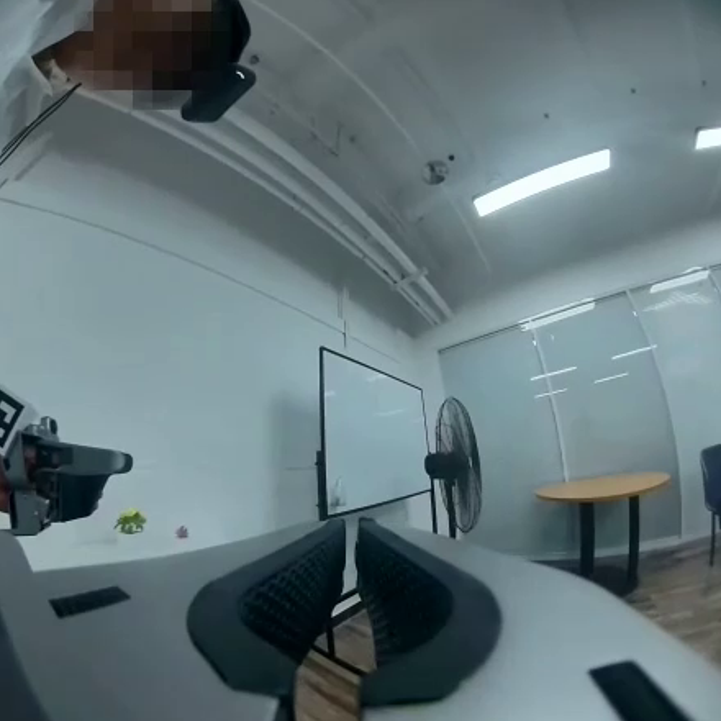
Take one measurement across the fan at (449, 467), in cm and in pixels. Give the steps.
Physical size: about 31.2 cm
Opposite edges: (426, 470), (479, 465)
Size in pixels = sqrt((479 - 426)^2 + (470 - 465)^2) = 53 px
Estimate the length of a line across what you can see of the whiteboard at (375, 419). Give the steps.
Physical size: about 88.9 cm
Opposite edges: (375, 369), (375, 505)
Size in pixels = 505 - 369 = 136 px
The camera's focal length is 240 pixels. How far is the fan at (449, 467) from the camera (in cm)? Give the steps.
Distance from the camera = focal length * physical size / size in pixels = 240 * 31.2 / 53 = 141.3 cm
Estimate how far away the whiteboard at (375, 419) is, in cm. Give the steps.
Distance from the camera = focal length * physical size / size in pixels = 240 * 88.9 / 136 = 156.9 cm
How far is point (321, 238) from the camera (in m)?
2.179
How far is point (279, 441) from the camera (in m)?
1.341
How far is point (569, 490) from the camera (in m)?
1.386
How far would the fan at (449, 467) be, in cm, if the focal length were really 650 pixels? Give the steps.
Distance from the camera = focal length * physical size / size in pixels = 650 * 31.2 / 53 = 382.6 cm
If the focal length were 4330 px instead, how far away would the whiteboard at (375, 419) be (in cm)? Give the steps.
Distance from the camera = focal length * physical size / size in pixels = 4330 * 88.9 / 136 = 2830.4 cm
